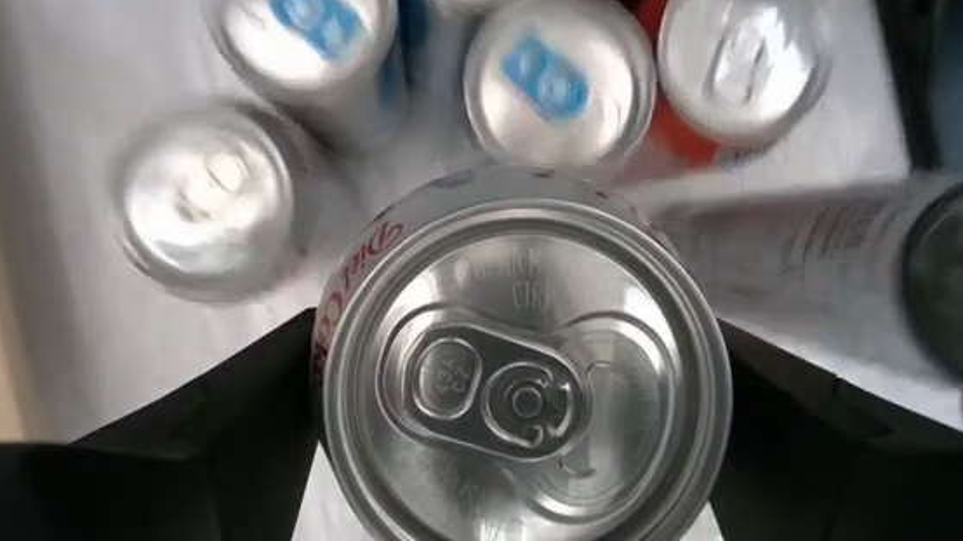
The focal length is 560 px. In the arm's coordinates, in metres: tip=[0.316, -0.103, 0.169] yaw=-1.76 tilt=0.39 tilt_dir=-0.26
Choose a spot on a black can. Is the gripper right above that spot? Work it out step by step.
Black can: pixel (943, 270)
Spot straight below the gripper: (486, 331)
Offset right in the image ≈ 0.116 m
Offset up in the image ≈ 0.010 m
Image right, in the arm's axes = (cos(yaw), sin(yaw)) = (cos(-1.76), sin(-1.76)) = (-0.188, -0.982)
Image up, in the arm's axes = (-sin(yaw), cos(yaw)) = (0.982, -0.188)
Move = offset right * image right + offset up * image up = 0.116 * (-0.188, -0.982) + 0.010 * (0.982, -0.188) = (-0.012, -0.116) m
New position = tip + move = (0.316, -0.103) + (-0.012, -0.116) = (0.304, -0.219) m
Distance to move = sqrt((-0.012)^2 + (-0.116)^2) = 0.117 m
Lined up (within 0.02 m)? 0.117 >= 0.02, so no
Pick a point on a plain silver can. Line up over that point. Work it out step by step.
Plain silver can: pixel (207, 199)
Spot straight below the gripper: (486, 331)
Offset right in the image ≈ -0.075 m
Offset up in the image ≈ 0.031 m
Image right, in the arm's axes = (cos(yaw), sin(yaw)) = (cos(-1.76), sin(-1.76)) = (-0.188, -0.982)
Image up, in the arm's axes = (-sin(yaw), cos(yaw)) = (0.982, -0.188)
Move = offset right * image right + offset up * image up = -0.075 * (-0.188, -0.982) + 0.031 * (0.982, -0.188) = (0.045, 0.068) m
New position = tip + move = (0.316, -0.103) + (0.045, 0.068) = (0.361, -0.035) m
Distance to move = sqrt(0.045^2 + 0.068^2) = 0.082 m
Lined up before moving (within 0.02 m)? 0.082 >= 0.02, so no
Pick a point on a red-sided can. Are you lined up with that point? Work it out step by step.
Red-sided can: pixel (737, 58)
Spot straight below the gripper: (486, 331)
Offset right in the image ≈ 0.083 m
Offset up in the image ≈ 0.074 m
Image right, in the arm's axes = (cos(yaw), sin(yaw)) = (cos(-1.76), sin(-1.76)) = (-0.188, -0.982)
Image up, in the arm's axes = (-sin(yaw), cos(yaw)) = (0.982, -0.188)
Move = offset right * image right + offset up * image up = 0.083 * (-0.188, -0.982) + 0.074 * (0.982, -0.188) = (0.057, -0.095) m
New position = tip + move = (0.316, -0.103) + (0.057, -0.095) = (0.373, -0.198) m
Distance to move = sqrt(0.057^2 + (-0.095)^2) = 0.111 m
Lined up (within 0.02 m)? 0.111 >= 0.02, so no
